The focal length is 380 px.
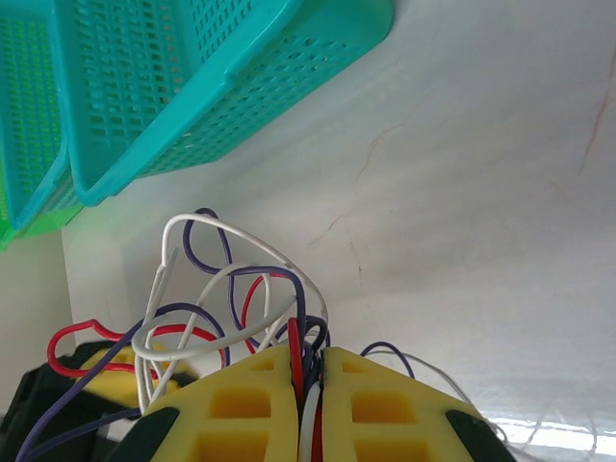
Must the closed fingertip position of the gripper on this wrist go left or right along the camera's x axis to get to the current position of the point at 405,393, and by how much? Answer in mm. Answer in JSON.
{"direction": "right", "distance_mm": 17}

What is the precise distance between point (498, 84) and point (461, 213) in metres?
0.061

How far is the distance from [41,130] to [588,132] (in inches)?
23.09

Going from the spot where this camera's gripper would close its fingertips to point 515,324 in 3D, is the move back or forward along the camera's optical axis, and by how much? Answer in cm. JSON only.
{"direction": "forward", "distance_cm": 7.8}

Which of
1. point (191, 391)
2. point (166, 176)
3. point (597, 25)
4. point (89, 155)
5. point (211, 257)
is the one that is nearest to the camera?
point (191, 391)

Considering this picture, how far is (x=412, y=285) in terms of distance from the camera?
0.208 meters

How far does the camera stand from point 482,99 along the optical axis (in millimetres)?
177

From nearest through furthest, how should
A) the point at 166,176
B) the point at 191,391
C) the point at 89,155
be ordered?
the point at 191,391
the point at 89,155
the point at 166,176

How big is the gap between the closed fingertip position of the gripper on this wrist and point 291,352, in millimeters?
15

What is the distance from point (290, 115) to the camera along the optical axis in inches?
10.49

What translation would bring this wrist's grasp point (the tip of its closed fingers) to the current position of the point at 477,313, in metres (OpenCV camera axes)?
(0.083, 0.007, 0.090)

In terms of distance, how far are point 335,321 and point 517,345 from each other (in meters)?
0.109

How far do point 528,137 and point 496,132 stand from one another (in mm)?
14

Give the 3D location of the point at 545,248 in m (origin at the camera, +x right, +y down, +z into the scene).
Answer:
(0.103, 0.008, 0.162)

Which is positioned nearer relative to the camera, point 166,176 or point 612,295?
point 612,295

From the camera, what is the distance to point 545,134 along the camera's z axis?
16.0 centimetres

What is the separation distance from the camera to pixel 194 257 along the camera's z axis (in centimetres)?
33.7

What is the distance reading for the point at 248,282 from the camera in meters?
0.312

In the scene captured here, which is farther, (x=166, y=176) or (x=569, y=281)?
(x=166, y=176)

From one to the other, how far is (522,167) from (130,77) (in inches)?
11.97

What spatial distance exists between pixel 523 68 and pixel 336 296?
15.9 cm

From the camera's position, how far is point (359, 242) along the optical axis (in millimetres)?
231

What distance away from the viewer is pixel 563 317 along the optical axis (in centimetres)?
15.9

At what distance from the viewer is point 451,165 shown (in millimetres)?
189

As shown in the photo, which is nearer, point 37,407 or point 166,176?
point 37,407

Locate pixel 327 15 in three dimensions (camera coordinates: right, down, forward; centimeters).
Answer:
(0.9, -9.0, 15.6)

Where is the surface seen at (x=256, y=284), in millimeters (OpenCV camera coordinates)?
(-39, 42, 301)
